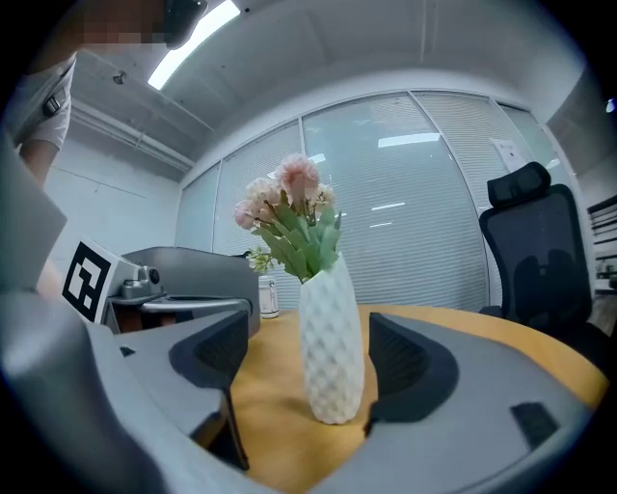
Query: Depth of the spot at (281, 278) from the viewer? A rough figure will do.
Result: ~100 cm
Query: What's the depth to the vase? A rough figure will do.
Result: ~11 cm
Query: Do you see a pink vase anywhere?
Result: no
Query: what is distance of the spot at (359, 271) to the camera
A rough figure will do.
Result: ~83 cm
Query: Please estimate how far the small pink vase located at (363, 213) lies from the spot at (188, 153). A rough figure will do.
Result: The camera can't see the small pink vase from here.
